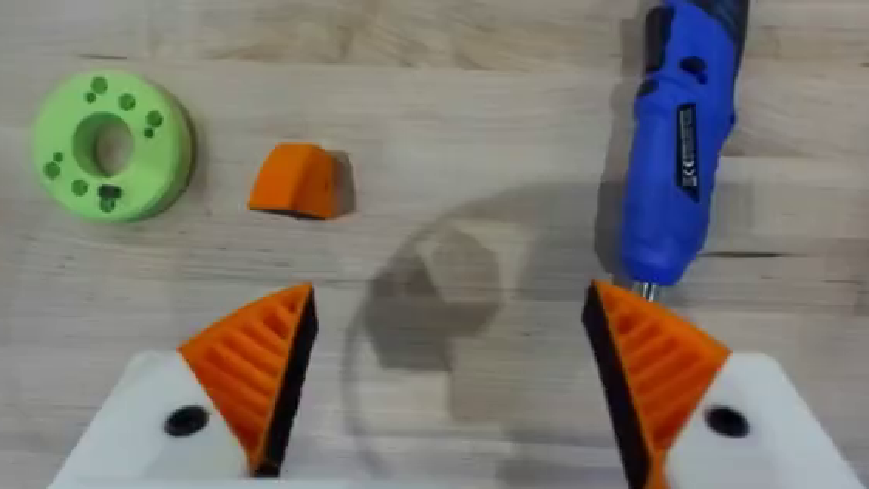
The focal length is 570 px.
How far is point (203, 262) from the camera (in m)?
0.352
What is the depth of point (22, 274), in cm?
35.7
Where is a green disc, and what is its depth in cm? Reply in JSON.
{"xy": [104, 99], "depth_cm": 32.9}
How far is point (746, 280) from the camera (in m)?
0.340
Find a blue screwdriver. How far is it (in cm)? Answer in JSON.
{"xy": [695, 28], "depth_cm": 30.0}
